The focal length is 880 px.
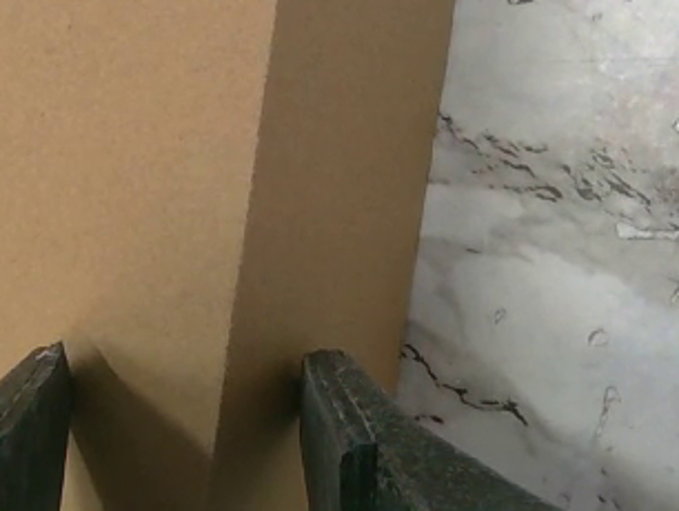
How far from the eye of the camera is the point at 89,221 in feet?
0.47

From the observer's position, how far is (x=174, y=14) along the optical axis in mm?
135

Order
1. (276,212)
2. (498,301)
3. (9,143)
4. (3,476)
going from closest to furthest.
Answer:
1. (3,476)
2. (276,212)
3. (9,143)
4. (498,301)

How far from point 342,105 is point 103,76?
0.132 feet

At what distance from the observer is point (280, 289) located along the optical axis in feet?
0.46

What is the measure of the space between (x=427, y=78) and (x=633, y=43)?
3.7 cm

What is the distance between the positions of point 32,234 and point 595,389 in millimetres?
105

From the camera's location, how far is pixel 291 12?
0.13 metres

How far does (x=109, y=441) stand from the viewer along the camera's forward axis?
0.14 metres

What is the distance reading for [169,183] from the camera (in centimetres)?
13.5

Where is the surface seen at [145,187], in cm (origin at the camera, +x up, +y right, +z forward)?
(1.1, -3.1, 13.8)

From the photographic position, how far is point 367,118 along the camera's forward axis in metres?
0.15

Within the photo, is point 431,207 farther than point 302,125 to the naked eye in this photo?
Yes

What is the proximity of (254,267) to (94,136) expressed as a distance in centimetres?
3.8

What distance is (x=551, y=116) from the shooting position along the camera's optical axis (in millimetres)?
171

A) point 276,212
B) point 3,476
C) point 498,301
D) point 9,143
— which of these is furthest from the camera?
point 498,301

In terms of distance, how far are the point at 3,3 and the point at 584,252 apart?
0.384ft

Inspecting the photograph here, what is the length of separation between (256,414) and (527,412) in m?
0.06

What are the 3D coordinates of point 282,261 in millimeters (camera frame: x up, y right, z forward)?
(-1, -9, 138)

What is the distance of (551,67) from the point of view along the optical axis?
0.17 m

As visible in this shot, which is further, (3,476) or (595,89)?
(595,89)

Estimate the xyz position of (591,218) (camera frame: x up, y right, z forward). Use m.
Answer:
(0.007, 0.045, 0.166)
